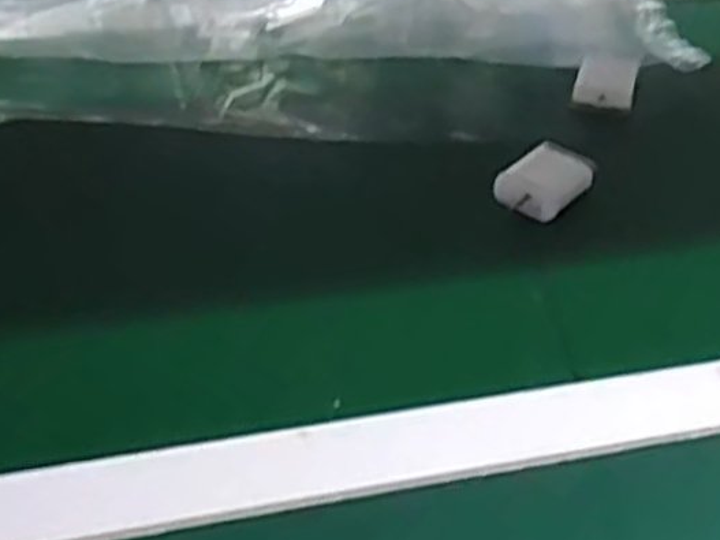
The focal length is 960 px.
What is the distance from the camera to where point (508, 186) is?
579mm

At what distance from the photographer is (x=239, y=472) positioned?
0.456m

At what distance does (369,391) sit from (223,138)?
1.090ft

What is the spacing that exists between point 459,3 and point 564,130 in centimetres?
13.6

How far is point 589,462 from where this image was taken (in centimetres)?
43.8

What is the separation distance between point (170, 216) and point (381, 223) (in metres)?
0.171

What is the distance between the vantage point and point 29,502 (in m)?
0.454

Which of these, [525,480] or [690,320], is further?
[690,320]

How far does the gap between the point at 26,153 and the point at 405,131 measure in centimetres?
28.1

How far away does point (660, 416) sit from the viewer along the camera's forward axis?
0.449 m

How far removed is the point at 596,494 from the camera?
1.400 ft

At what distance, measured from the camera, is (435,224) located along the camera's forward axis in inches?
32.08

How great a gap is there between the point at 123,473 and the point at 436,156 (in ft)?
1.387

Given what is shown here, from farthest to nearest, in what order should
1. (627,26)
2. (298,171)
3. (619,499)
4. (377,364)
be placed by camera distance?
(298,171) → (627,26) → (377,364) → (619,499)

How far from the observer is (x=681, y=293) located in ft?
1.888

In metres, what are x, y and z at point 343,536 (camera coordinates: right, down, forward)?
(-0.003, 0.112, 0.421)

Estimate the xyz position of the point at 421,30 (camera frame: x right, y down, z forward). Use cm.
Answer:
(5.0, -18.0, 72.7)

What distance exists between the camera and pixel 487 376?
0.538 m

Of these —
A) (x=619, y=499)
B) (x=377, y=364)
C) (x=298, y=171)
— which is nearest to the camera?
(x=619, y=499)

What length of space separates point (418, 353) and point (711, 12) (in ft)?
1.524

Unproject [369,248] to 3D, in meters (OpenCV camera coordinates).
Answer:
(0.014, -0.019, 0.837)

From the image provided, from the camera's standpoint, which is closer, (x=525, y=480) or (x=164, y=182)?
(x=525, y=480)
